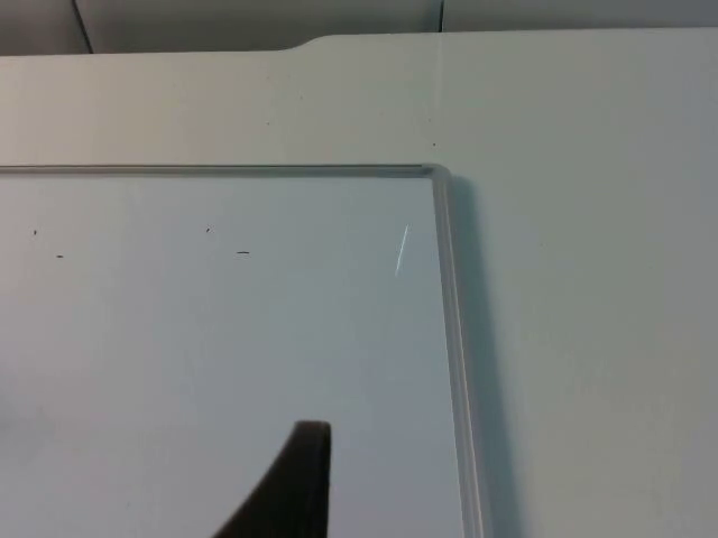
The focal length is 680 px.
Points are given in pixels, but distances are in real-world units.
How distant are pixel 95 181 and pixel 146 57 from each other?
20.9 centimetres

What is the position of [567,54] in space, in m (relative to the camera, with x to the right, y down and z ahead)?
(0.216, -0.242, 0.712)

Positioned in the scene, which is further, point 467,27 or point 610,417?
point 467,27

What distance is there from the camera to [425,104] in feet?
2.160

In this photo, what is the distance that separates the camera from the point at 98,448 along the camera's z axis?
1.363ft

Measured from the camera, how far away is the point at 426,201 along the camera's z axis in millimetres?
558

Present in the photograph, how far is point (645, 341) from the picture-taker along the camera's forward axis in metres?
0.462

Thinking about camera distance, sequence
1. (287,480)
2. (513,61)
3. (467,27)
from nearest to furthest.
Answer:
1. (287,480)
2. (513,61)
3. (467,27)

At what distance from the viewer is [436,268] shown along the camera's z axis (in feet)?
1.666

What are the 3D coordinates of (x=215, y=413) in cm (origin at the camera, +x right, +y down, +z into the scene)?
(-8.9, 7.8, 42.9)

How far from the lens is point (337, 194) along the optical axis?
566mm

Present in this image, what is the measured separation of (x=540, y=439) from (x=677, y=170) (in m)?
0.300

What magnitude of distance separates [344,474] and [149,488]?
0.113 meters

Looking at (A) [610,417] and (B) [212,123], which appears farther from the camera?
(B) [212,123]

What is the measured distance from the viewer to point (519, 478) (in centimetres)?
39.8

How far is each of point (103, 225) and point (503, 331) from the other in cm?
32.0

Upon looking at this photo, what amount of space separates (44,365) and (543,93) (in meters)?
0.501

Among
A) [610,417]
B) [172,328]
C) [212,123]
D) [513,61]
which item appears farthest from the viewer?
[513,61]

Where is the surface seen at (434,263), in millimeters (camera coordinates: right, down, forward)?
(58, -18, 511)

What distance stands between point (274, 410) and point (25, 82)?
19.05 inches

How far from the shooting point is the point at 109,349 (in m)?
0.464

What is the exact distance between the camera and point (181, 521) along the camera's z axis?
1.259 feet

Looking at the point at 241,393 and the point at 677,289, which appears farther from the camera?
the point at 677,289
